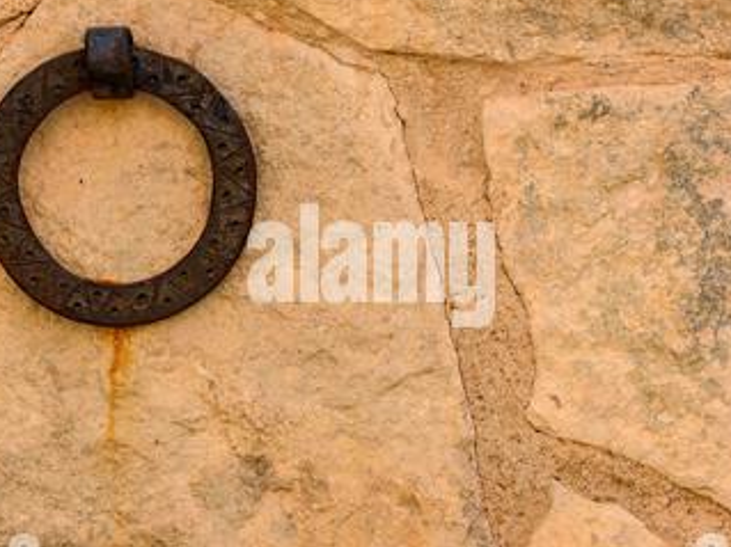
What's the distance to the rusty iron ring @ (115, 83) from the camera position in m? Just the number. 1.3
